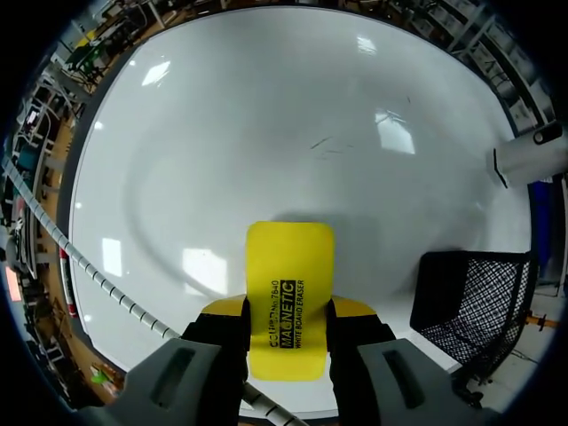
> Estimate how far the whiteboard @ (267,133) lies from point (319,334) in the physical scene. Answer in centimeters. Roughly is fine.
Around 14 cm.
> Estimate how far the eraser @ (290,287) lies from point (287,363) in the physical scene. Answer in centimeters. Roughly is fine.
Around 5 cm.
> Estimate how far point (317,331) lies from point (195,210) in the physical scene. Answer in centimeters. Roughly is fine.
Around 12 cm.
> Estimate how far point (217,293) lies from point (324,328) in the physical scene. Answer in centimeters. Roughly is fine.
Around 8 cm.
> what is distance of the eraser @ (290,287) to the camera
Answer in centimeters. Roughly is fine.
Around 9 cm.
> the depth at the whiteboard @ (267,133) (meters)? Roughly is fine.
Around 0.14 m.
